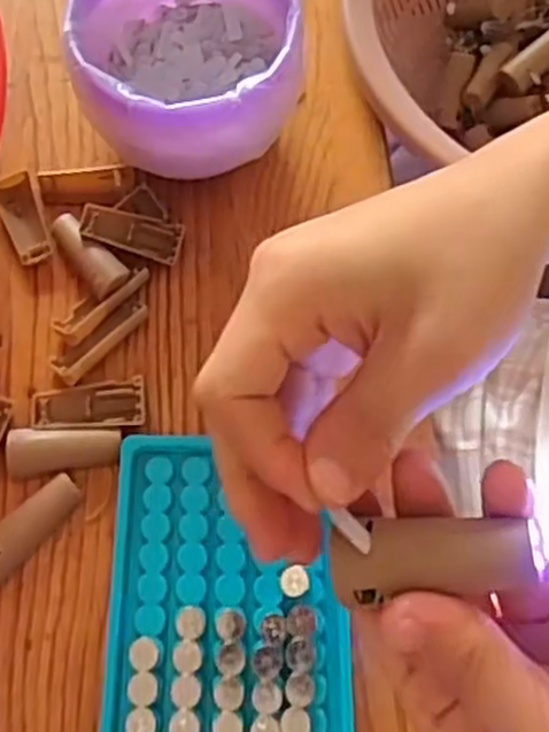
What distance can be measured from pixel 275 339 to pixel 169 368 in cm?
20.0

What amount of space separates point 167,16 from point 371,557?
306mm

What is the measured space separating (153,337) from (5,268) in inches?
3.28

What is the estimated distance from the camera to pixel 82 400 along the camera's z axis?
38.9cm

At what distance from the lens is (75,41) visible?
352 millimetres

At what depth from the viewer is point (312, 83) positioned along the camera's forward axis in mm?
451

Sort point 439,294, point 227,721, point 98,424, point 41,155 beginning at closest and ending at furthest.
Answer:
1. point 439,294
2. point 227,721
3. point 98,424
4. point 41,155

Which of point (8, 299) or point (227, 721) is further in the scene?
point (8, 299)

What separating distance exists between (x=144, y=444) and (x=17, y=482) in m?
0.058

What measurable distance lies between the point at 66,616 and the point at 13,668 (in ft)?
0.086

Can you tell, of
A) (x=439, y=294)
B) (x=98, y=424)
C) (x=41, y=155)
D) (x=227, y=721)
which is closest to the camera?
(x=439, y=294)

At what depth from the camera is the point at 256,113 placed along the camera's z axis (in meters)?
0.361

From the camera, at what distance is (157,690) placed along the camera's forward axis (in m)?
0.349

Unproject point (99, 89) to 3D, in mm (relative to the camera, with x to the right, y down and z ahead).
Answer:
(-77, -121, 350)

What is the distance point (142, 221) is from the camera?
40.9 centimetres

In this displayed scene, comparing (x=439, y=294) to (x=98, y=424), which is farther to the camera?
(x=98, y=424)

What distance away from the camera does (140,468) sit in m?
0.378

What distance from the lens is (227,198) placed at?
16.94 inches

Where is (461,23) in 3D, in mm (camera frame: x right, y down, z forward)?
(129, -235, 549)

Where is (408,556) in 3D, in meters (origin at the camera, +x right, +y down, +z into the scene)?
(0.032, 0.044, 0.222)

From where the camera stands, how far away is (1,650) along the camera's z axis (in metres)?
0.361

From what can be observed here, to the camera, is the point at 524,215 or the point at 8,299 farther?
the point at 8,299

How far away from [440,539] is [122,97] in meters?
0.227
